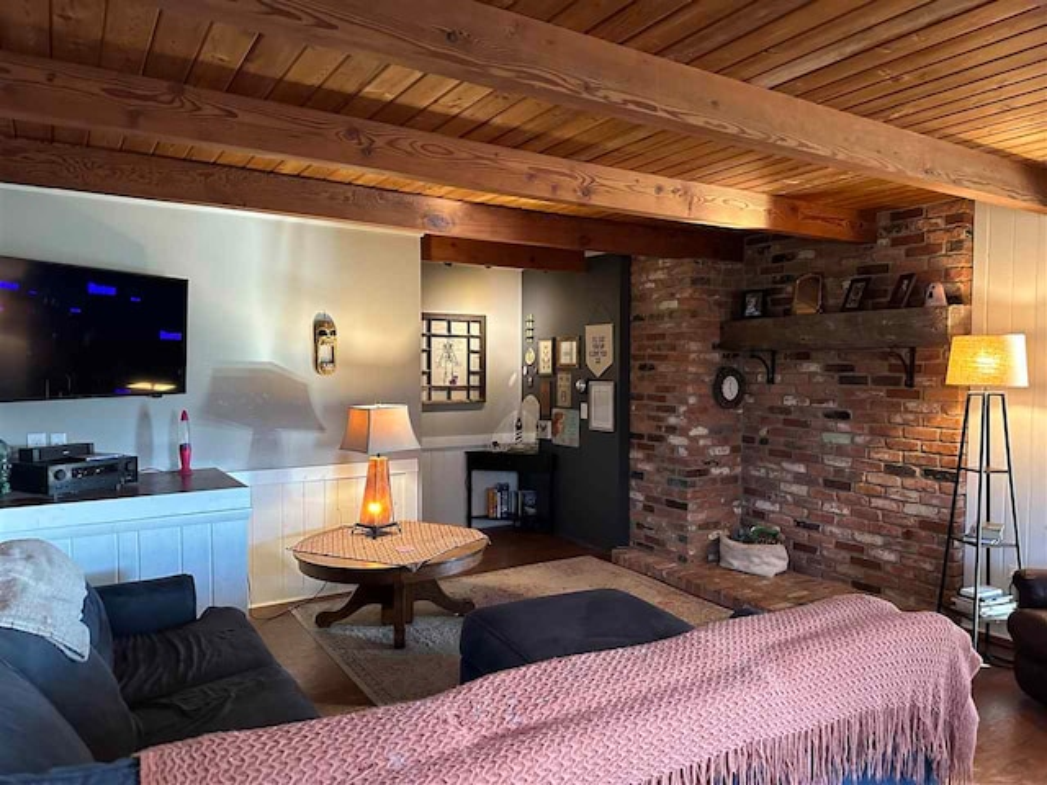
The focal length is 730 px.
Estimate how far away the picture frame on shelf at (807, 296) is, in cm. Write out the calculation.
Edge pixels: (807, 273), (807, 314)
True size ≈ 26.2 cm
Size in pixels = 314 − 273 = 41 px
Depth = focal length × true size / size in pixels = 730 × 26.2 / 41 = 466.5 cm
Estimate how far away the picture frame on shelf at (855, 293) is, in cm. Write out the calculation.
Edge pixels: (861, 276), (848, 311)
True size ≈ 22.3 cm
Size in pixels = √((861 − 848)² + (311 − 276)²) = 37 px
Depth = focal length × true size / size in pixels = 730 × 22.3 / 37 = 440.0 cm
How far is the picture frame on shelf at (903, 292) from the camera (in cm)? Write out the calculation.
Edge pixels: (908, 272), (896, 308)
True size ≈ 21.2 cm
Size in pixels = √((908 − 896)² + (308 − 272)²) = 38 px
Depth = focal length × true size / size in pixels = 730 × 21.2 / 38 = 407.3 cm
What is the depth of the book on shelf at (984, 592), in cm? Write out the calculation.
Edge pixels: (959, 590), (1003, 593)
True size ≈ 22.0 cm
Size in pixels = √((1003 − 959)² + (593 − 590)²) = 44 px
Depth = focal length × true size / size in pixels = 730 × 22.0 / 44 = 365.0 cm
